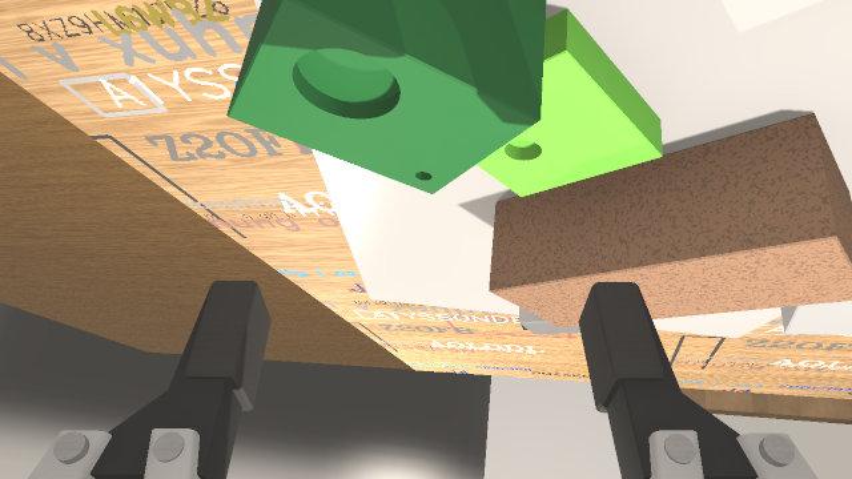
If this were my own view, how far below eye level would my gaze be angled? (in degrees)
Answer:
Roughly 23 degrees.
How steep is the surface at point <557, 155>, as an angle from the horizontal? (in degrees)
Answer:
Roughly 0 degrees.
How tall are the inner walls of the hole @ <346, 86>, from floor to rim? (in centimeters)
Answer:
Roughly 0.5 centimeters.
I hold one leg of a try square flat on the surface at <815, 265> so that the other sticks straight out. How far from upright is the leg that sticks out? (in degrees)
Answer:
Roughly 0 degrees.
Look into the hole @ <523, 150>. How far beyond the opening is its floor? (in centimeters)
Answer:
Roughly 0.6 centimeters.
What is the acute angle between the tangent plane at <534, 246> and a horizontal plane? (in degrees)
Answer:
Roughly 90 degrees.
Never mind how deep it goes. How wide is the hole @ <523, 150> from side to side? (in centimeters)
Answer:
Roughly 1.5 centimeters.
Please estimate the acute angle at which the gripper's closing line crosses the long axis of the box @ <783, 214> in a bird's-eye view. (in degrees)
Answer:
Roughly 42 degrees.
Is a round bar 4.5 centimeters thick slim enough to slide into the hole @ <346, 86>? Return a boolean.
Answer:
False
